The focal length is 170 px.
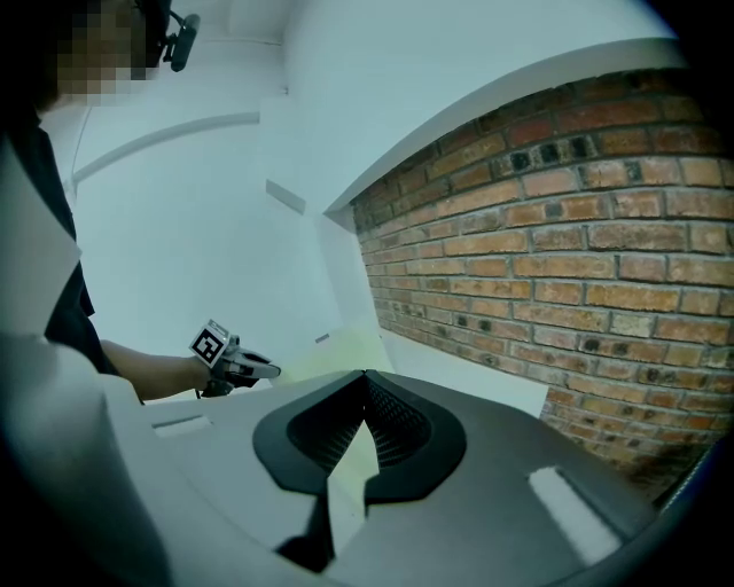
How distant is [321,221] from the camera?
0.80 metres

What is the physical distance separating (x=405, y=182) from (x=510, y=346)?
0.61m

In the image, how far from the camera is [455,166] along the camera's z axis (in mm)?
370

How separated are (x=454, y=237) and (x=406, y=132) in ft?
0.99

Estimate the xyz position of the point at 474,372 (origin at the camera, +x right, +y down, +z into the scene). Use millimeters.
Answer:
(346, 266, 473)

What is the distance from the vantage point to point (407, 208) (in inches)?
21.90

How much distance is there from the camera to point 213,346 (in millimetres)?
257

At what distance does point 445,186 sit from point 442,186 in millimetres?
11

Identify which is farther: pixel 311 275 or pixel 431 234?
pixel 311 275

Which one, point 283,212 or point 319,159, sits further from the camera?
point 283,212

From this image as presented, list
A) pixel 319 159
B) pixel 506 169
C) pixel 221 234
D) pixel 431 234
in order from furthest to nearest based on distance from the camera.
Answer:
pixel 221 234, pixel 319 159, pixel 431 234, pixel 506 169

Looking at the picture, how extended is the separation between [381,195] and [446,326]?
0.56 m

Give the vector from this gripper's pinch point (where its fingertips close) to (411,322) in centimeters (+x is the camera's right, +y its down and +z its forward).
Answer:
(20.1, 9.2, 62.9)

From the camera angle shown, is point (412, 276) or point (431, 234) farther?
point (412, 276)

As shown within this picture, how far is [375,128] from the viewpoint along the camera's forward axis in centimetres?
34.6

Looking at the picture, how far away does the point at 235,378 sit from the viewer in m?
0.29

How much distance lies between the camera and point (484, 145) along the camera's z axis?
0.944 feet

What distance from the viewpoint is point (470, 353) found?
516mm

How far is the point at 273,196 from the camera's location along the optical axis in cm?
77.6

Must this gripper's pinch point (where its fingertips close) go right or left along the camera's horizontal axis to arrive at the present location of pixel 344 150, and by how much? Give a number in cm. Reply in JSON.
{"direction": "left", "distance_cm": 6.6}

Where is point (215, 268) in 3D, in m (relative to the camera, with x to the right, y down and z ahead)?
(-0.724, -0.100, 0.664)

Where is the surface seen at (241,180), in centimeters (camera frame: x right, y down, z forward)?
(-64.3, -56.1, 68.2)

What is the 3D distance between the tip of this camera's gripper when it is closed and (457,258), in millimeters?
477

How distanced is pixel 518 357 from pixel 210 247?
49.98 inches

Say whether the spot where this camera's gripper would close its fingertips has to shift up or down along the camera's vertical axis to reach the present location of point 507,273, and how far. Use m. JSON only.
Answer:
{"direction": "up", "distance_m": 0.094}

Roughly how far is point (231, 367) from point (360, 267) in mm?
732

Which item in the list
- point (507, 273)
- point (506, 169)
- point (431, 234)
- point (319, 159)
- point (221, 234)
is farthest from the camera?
point (221, 234)
